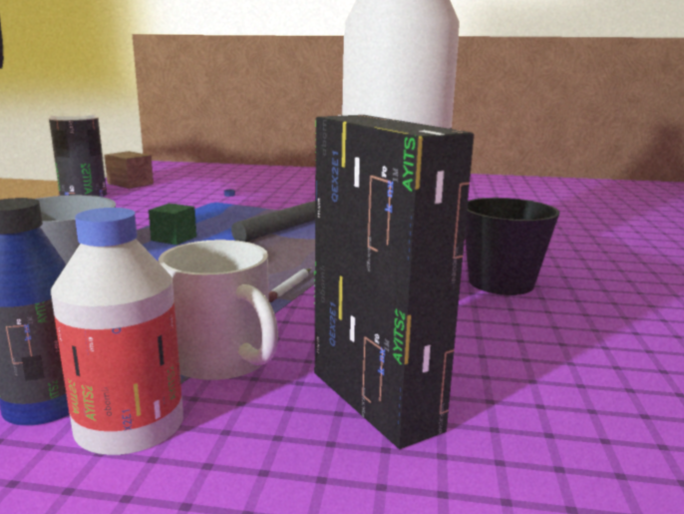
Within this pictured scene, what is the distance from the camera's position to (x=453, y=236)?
1.033 feet

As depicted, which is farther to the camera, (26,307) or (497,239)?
(497,239)

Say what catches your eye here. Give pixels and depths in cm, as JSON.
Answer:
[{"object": "bottle", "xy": [21, 311], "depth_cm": 33.0}, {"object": "can", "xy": [78, 154], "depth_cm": 84.3}, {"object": "block", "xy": [129, 169], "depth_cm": 95.2}, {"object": "pen", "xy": [288, 284], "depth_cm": 55.8}]

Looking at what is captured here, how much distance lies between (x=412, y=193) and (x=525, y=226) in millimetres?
268

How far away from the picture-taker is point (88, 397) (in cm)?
31.9

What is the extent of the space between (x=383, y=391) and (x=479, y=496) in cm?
7.4

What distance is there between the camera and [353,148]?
13.13 inches

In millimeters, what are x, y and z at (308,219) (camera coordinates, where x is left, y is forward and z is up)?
(42, 772, 48)

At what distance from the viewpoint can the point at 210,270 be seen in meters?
0.457

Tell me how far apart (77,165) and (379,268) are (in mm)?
664

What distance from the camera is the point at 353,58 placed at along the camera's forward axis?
1.502ft

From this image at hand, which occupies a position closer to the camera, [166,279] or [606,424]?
[166,279]

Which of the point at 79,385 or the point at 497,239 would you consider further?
the point at 497,239

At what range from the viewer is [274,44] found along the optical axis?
3.624 feet

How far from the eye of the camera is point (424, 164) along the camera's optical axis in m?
0.291

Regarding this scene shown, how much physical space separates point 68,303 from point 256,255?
15.9 cm

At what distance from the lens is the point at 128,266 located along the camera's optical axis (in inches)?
12.29

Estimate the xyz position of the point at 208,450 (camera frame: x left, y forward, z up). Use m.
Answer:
(0.075, 0.336, -0.109)
